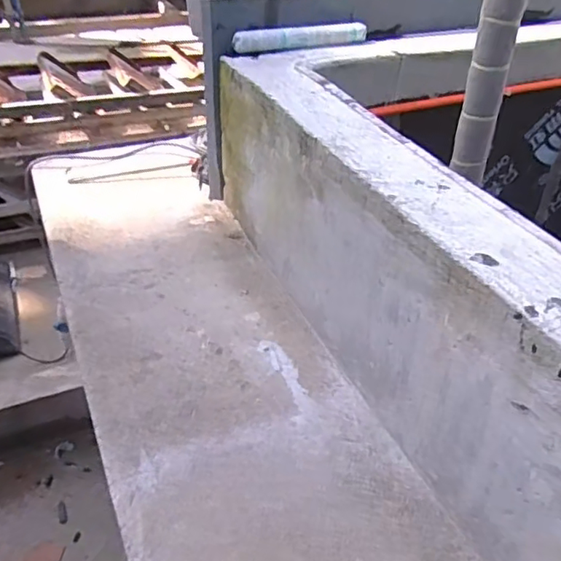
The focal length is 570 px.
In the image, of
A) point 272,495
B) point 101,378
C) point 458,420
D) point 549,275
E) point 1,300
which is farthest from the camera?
point 1,300

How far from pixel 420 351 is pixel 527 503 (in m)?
0.233

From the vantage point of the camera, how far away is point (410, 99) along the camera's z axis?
1464 mm

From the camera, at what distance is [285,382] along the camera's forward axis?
1.059m

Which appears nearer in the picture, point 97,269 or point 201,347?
point 201,347

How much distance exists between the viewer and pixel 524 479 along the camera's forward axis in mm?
684

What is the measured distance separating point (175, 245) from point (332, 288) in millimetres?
508

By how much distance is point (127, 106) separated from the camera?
2.637 m

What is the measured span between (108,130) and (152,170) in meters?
1.048

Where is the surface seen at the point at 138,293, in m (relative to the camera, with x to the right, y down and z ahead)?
(-0.308, 0.029, 1.239)

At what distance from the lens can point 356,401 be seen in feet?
3.355

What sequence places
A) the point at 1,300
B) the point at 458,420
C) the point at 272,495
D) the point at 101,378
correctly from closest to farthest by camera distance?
the point at 458,420 < the point at 272,495 < the point at 101,378 < the point at 1,300

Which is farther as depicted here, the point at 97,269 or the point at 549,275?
the point at 97,269

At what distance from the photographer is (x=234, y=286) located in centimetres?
127.7

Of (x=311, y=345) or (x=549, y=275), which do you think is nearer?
(x=549, y=275)

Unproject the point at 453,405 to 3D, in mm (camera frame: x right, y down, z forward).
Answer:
(236, 170, 782)

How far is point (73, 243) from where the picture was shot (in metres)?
1.413

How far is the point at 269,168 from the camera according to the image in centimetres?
121.7

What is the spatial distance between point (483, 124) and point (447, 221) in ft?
1.288

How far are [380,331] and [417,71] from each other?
0.805 metres

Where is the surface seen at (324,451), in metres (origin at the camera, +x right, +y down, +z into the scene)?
(0.072, 0.279, 0.935)

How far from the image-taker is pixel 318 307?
1.121 metres

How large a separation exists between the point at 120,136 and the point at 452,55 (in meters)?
1.708
